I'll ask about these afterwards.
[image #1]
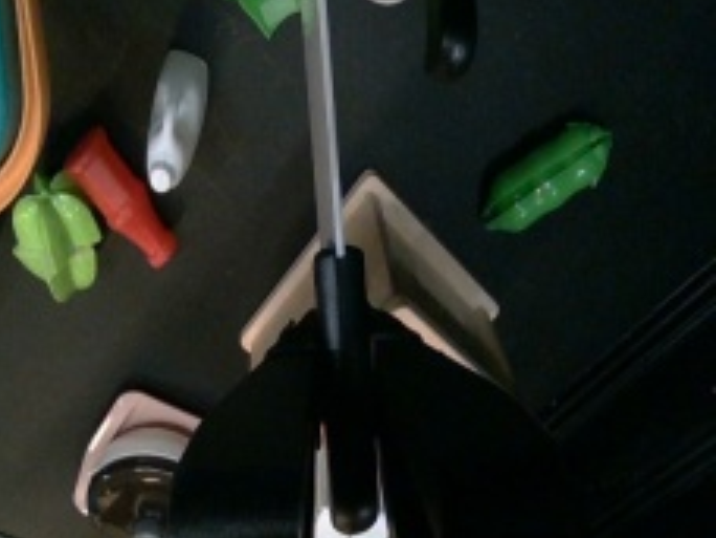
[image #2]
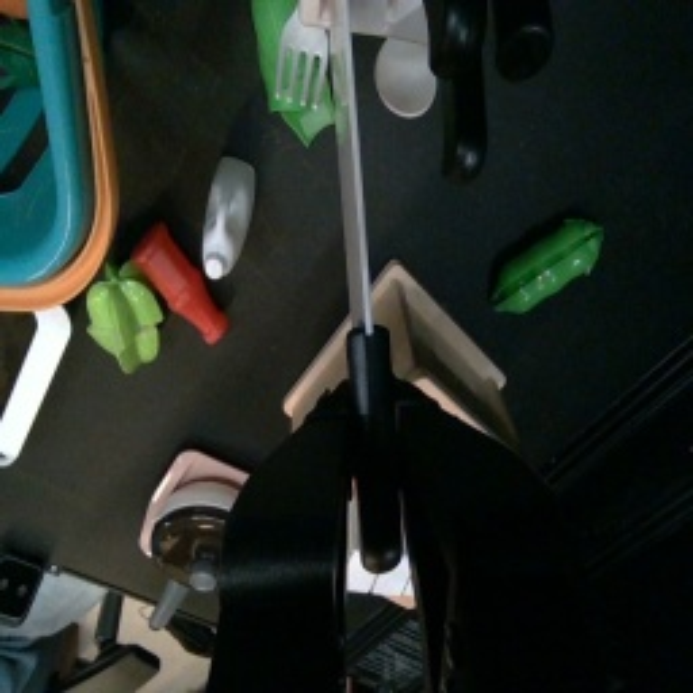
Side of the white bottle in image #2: left.
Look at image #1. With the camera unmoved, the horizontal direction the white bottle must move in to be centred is right.
